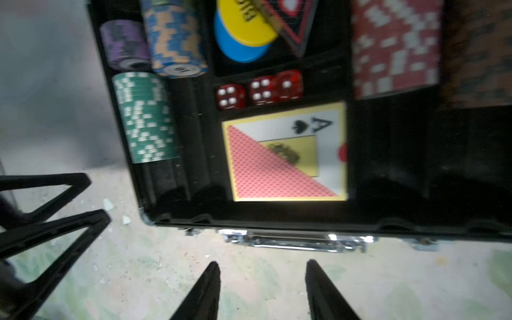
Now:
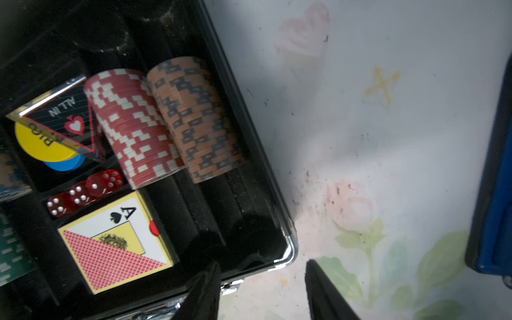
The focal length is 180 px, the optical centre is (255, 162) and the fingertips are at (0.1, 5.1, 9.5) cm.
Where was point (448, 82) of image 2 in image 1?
out of view
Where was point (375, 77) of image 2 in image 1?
out of view
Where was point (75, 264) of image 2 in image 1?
[227, 165]
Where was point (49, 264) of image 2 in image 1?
[190, 157]
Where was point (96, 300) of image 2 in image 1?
[234, 208]
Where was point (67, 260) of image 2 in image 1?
[218, 158]
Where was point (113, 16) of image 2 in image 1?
out of view
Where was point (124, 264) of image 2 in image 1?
[285, 181]
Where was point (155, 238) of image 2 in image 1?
[339, 163]
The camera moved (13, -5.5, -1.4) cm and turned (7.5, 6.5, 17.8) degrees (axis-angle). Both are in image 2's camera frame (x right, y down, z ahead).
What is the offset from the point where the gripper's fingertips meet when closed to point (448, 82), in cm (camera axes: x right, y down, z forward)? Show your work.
In image 1: out of view, so can't triangulate
Estimated depth ≈ 12.9 cm
Right of the camera ≈ 13.9 cm
Down from the camera ≈ -5.4 cm
Offset = (right, down, depth) - fingertips = (13.9, -5.4, 12.9) - (0.1, 5.1, 9.5) = (13.8, -10.5, 3.4) cm
Would closing now pinch that exact spot? no
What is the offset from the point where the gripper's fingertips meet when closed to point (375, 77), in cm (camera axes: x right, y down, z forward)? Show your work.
In image 1: out of view, so can't triangulate
Estimated depth ≈ 13.4 cm
Right of the camera ≈ 9.0 cm
Down from the camera ≈ -6.0 cm
Offset = (right, down, depth) - fingertips = (9.0, -6.0, 13.4) - (0.1, 5.1, 9.5) = (8.9, -11.1, 3.9) cm
Would closing now pinch that exact spot? no
